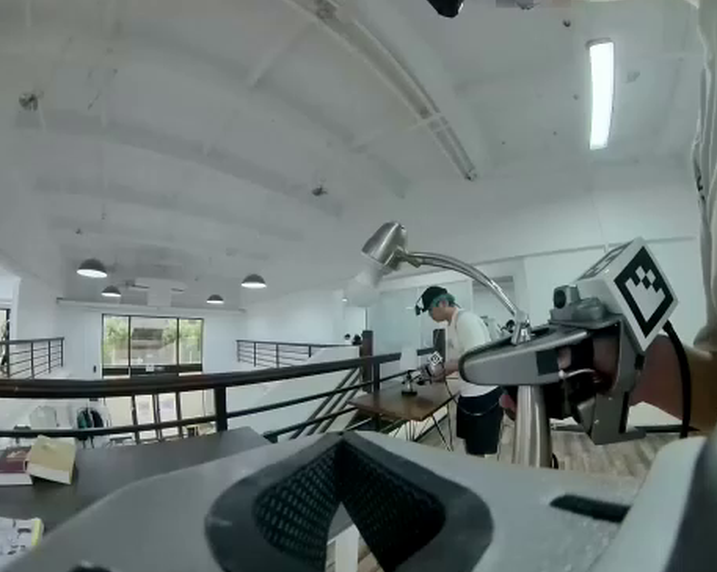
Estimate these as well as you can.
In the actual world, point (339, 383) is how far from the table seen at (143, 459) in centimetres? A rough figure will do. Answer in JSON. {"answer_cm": 330}
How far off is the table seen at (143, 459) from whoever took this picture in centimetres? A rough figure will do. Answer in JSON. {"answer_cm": 57}
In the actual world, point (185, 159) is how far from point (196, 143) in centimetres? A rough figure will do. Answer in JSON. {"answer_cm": 31}
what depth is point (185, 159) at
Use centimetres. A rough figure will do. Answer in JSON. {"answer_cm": 277}
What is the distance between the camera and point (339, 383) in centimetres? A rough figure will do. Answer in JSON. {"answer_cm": 368}
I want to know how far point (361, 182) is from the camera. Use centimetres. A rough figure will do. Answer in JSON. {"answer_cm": 399}
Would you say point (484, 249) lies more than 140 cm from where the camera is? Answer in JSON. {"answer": true}
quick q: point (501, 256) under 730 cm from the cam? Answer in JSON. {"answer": true}
